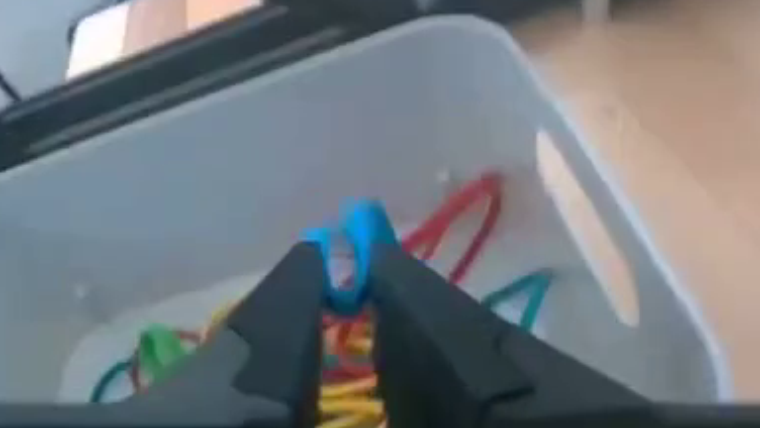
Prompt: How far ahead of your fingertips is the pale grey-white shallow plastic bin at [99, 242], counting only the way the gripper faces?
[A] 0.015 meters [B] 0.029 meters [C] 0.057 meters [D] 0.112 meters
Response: D

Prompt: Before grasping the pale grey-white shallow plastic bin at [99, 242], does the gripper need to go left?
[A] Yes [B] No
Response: A

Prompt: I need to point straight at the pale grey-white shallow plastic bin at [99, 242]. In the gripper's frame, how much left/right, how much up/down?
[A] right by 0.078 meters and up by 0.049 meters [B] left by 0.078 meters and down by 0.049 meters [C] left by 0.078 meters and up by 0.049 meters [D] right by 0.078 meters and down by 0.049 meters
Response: B

